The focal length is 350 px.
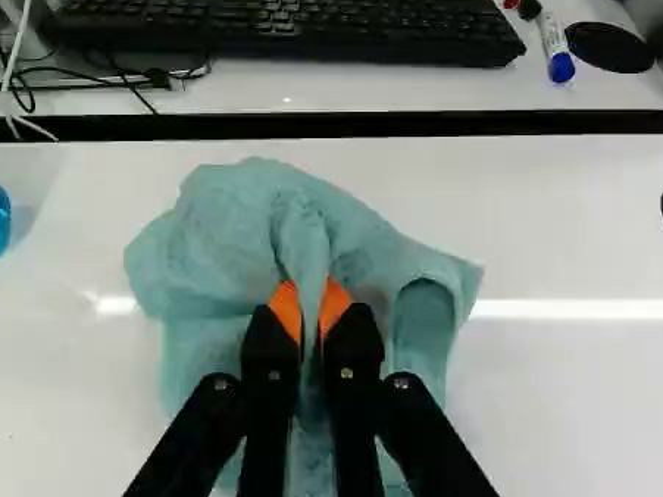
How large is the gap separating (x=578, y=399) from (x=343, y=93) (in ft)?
0.913

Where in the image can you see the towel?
(215, 258)

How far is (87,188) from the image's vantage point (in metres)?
0.251

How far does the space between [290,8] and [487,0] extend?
211 millimetres

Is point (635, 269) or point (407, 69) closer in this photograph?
point (635, 269)

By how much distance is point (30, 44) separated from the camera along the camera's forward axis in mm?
283

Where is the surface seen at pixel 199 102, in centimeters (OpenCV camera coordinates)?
(-11.7, -13.0, 29.8)

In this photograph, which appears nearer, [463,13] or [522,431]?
[522,431]

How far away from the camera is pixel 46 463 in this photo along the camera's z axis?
0.552ft

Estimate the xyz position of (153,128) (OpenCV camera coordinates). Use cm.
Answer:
(-15.3, -10.4, 28.9)

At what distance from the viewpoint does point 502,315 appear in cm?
22.5

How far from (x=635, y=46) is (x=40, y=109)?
0.580 meters

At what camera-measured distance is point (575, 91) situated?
1.087 ft

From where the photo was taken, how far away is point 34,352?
0.193 m

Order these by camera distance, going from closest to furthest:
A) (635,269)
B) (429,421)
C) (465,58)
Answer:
(429,421) → (635,269) → (465,58)

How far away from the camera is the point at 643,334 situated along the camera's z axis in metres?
0.225

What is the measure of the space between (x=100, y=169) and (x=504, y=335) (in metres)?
0.309

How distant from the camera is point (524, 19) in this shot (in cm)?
38.7
